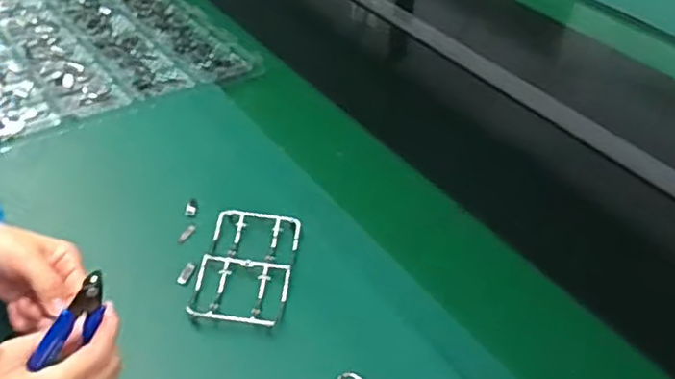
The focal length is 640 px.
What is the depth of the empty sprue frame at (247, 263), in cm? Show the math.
Edges: (257, 212), (233, 322)
Physical size ≈ 11.5 cm
Apparent size = √((257 - 233)² + (322 - 212)²) = 113 px
Distance = focal length · physical size / apparent size = 640 · 11.5 / 113 = 65.1 cm
